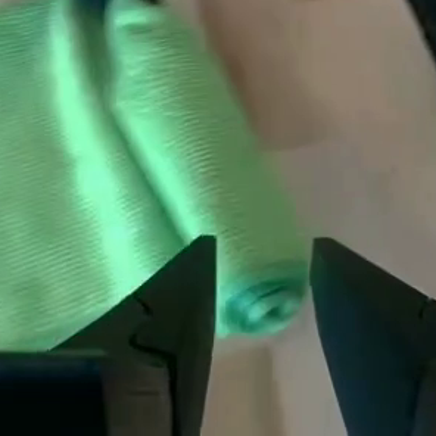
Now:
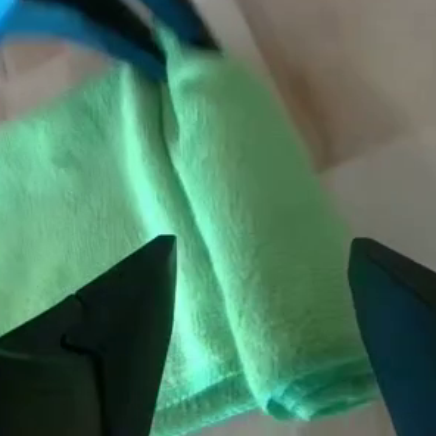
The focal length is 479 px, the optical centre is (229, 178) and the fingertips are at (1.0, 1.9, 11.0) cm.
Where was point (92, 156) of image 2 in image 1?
[10, 81]
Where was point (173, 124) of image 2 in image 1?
[110, 63]
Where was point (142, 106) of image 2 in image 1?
[77, 40]
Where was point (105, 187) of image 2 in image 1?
[26, 115]
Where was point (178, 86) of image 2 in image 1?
[122, 28]
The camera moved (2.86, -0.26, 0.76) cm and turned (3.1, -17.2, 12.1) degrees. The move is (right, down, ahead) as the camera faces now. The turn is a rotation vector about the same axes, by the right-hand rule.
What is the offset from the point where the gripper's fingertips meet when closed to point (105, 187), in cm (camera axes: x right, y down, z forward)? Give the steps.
Match in image 1: (26, 115)
Lens distortion: small
Without the rotation = (26, 115) rotated by (-3.1, 17.2, -12.1) degrees = (175, 171)
Parallax in x = 175 - 105 = 70 px
Pixels from centre = 175 - 229 = -54 px
Depth = (focal length * move right - pixels from centre * move ahead) / parallax = (479 * 2.86 - (-54) * 0.76) / 70 = (1369.94 - (-41.04)) / 70 = 1410.98 / 70 = 20.2 cm
Right of the camera = (x - centre x) * depth / focal length = (105 - 229) * 20.2 / 479 = -5.2 cm
Down from the camera = (y - centre y) * depth / focal length = (187 - 178) * 20.2 / 479 = 0.4 cm
From the fingertips = (right, down, depth) - fingertips = (-5.2, 0.4, 20.2) - (1.0, 1.9, 11.0) = (-6.2, -1.5, 9.2) cm
Would the fingertips close on that exact spot? no
